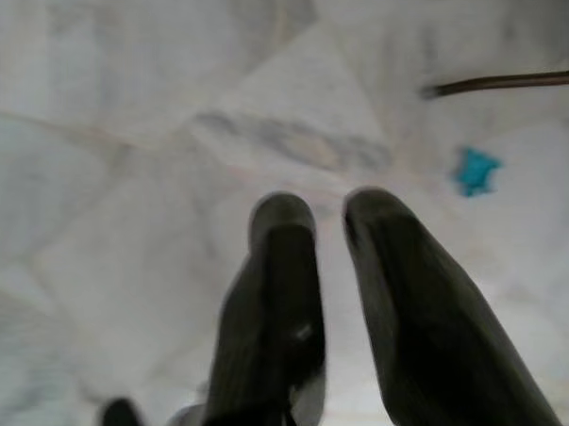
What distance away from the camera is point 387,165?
2.400 ft

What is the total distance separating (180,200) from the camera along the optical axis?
0.730 meters

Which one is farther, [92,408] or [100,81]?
[100,81]

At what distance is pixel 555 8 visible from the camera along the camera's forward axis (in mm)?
833

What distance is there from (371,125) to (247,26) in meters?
0.358

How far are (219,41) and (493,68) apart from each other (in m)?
0.602

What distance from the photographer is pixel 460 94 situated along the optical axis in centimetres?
80.1

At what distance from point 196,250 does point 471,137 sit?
59.5cm

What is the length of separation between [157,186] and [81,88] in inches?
11.87

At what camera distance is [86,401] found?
2.163ft

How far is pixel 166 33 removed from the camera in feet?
2.747

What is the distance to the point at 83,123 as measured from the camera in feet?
2.674

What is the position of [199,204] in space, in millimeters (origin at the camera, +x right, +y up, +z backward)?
(-160, 17, -718)

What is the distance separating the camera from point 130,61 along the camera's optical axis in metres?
0.829

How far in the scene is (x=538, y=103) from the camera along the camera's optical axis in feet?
2.633

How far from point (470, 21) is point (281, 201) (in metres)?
0.954

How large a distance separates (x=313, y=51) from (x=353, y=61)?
0.292ft

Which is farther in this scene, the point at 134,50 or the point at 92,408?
the point at 134,50

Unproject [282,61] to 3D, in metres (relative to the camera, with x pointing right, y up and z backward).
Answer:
(-0.004, 0.326, -0.811)

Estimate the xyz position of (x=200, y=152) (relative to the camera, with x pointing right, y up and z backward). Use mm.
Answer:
(-167, 121, -756)
